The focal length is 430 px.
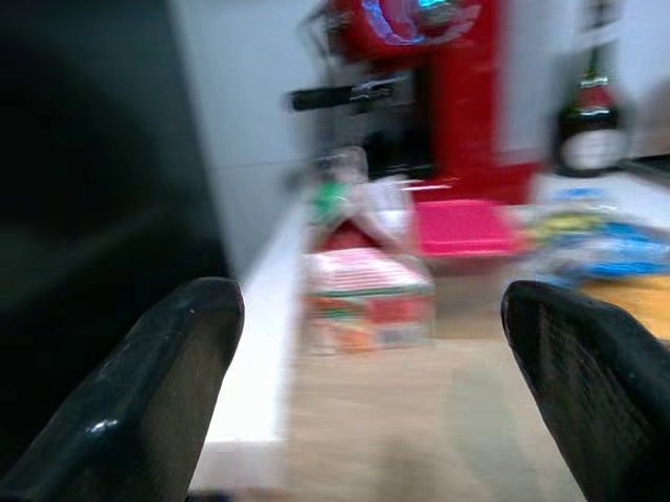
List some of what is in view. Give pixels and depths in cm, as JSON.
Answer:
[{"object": "small carton", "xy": [366, 298], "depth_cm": 25.3}]

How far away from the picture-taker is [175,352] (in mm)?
66

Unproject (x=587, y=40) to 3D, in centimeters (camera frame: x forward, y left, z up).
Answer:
(55.9, -32.9, 28.0)

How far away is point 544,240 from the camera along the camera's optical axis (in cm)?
30.5

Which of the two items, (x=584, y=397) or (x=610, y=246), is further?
(x=610, y=246)

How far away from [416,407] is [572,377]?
0.521 ft

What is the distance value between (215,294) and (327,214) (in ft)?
0.566

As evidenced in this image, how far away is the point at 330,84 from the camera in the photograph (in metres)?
0.563

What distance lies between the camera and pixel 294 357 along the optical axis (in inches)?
10.74

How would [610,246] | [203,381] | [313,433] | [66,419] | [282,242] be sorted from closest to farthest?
[66,419], [203,381], [313,433], [610,246], [282,242]

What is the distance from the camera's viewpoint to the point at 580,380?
0.235ft

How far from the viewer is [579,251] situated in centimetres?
28.6

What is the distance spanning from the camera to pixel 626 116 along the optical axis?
0.577 m

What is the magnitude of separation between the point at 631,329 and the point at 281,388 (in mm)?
208

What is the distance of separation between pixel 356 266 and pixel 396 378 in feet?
0.222

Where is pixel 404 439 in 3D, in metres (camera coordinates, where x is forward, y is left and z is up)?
(0.209, -0.032, -0.093)

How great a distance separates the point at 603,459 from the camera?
0.066m

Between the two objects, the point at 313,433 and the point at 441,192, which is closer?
the point at 313,433
